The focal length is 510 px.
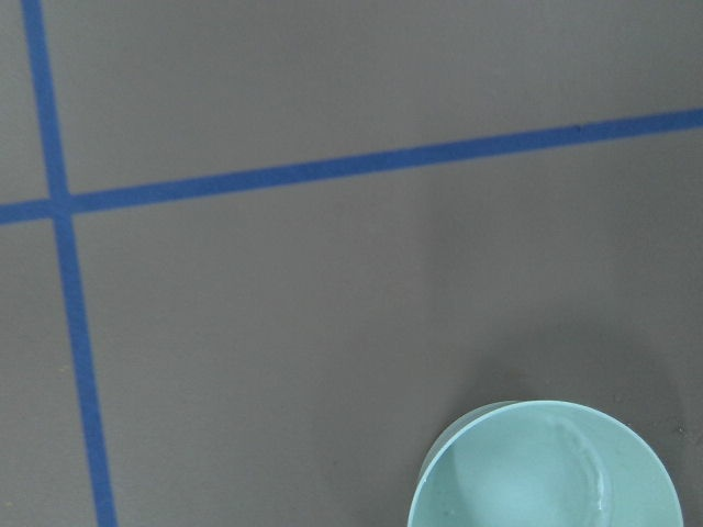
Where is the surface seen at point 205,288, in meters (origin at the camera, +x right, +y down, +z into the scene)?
(-0.075, 0.012, 0.261)

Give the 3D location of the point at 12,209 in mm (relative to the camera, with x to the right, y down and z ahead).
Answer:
(-174, -29, 260)

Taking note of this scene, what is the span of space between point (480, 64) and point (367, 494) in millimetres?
230

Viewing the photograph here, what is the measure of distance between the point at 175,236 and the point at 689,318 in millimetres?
269

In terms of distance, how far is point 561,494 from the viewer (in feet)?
0.85

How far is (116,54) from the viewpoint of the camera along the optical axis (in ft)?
0.86

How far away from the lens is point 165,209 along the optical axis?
0.26 metres

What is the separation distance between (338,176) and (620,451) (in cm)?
18.9

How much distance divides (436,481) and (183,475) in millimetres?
129

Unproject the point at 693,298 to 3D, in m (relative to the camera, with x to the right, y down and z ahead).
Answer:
(0.178, 0.017, 0.264)

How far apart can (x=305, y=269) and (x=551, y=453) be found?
0.515 feet

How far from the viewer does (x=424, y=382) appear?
263 millimetres

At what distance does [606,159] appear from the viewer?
0.27 meters

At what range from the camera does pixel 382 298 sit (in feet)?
0.86

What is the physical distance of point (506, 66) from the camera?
0.867ft

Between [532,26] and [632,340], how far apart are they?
0.17m

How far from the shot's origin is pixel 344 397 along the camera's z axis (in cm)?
26.2

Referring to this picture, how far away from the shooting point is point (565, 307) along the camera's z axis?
264 millimetres
